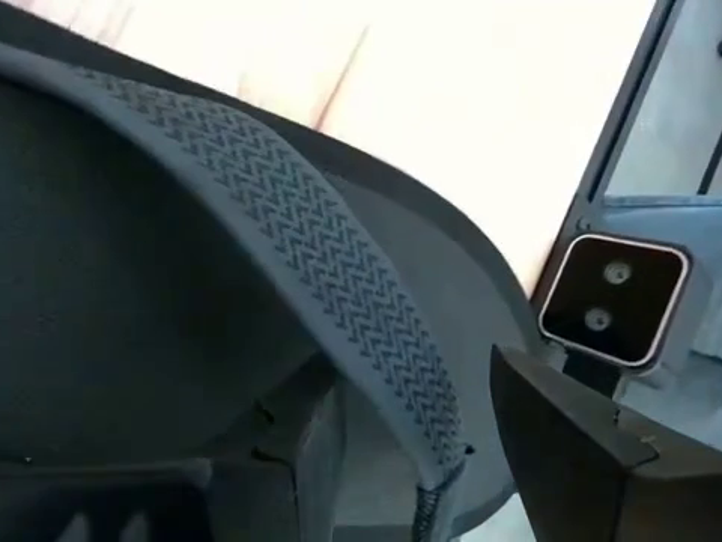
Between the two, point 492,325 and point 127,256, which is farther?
point 492,325

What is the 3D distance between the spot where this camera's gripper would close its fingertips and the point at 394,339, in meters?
0.020

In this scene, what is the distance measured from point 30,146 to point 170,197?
0.026 m

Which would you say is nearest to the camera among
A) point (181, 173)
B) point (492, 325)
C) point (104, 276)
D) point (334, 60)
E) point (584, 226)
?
point (181, 173)

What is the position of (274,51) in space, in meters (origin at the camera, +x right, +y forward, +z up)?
(-0.023, 0.133, 0.059)

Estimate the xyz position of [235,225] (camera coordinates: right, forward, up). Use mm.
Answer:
(-21, 82, 8)

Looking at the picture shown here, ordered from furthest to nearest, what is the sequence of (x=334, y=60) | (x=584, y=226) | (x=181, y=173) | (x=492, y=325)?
(x=584, y=226) → (x=492, y=325) → (x=334, y=60) → (x=181, y=173)

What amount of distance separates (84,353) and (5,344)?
0.014 meters

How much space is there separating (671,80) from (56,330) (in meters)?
2.200

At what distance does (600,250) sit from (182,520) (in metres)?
0.186

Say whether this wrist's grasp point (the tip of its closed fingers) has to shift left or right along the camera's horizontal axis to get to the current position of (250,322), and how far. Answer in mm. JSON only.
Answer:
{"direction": "left", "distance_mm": 41}

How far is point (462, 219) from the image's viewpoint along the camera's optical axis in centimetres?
15.4

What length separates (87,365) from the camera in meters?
0.106

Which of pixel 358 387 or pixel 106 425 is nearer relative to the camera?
pixel 358 387

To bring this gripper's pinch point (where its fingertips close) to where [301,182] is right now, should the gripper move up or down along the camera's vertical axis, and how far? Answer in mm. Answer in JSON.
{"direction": "up", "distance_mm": 37}

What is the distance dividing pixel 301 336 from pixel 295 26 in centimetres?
8.5

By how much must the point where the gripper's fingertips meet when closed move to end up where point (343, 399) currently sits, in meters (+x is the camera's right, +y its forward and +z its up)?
(-0.017, -0.017, -0.004)

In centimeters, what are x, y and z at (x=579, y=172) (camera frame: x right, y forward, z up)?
(9.5, 20.7, 4.3)

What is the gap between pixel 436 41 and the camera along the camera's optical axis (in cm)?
16.0

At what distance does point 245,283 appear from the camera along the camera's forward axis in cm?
11.8

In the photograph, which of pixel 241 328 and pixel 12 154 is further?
pixel 241 328

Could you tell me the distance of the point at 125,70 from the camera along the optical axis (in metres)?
0.105

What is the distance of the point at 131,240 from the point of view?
10.4 cm

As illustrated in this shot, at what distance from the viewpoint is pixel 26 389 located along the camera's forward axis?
3.95 inches

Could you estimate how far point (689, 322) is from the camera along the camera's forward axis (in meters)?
0.171

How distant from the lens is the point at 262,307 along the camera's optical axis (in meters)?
0.122

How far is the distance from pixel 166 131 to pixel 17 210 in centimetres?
3.6
